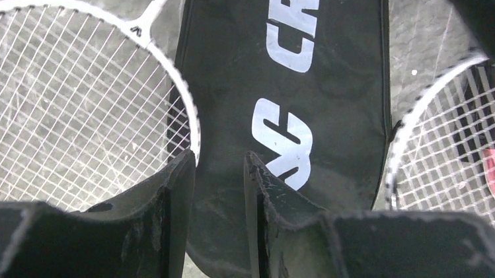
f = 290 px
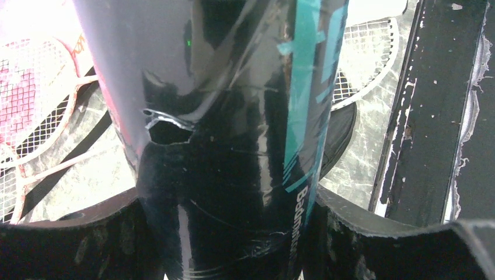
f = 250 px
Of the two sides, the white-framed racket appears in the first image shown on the left.
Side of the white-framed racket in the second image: left.
